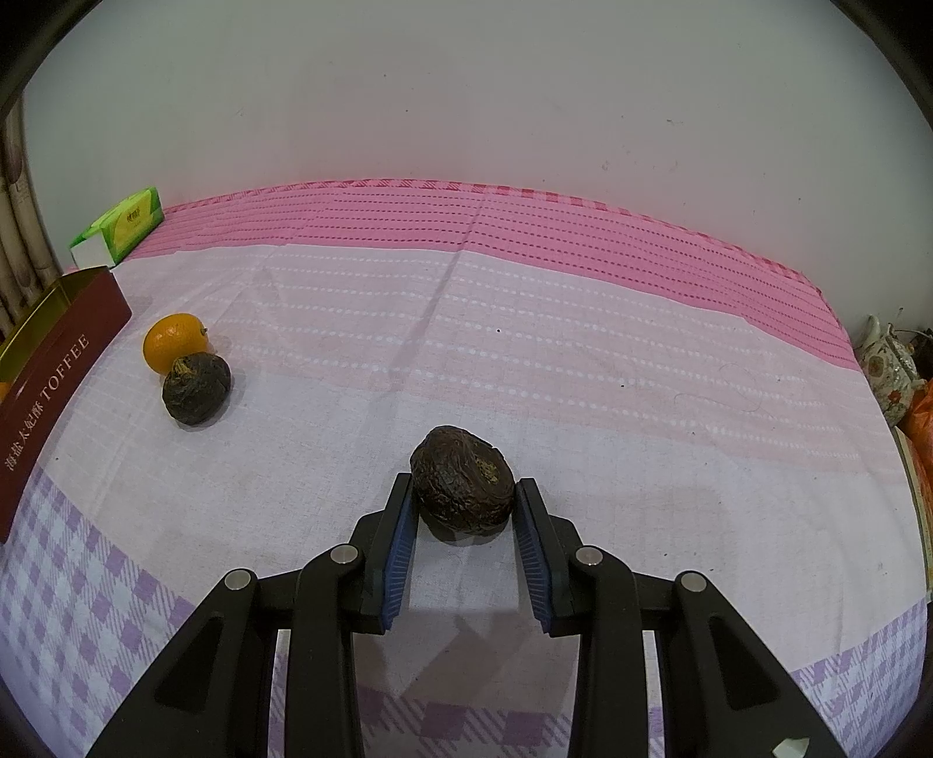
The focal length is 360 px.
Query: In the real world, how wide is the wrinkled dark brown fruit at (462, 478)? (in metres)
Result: 0.037
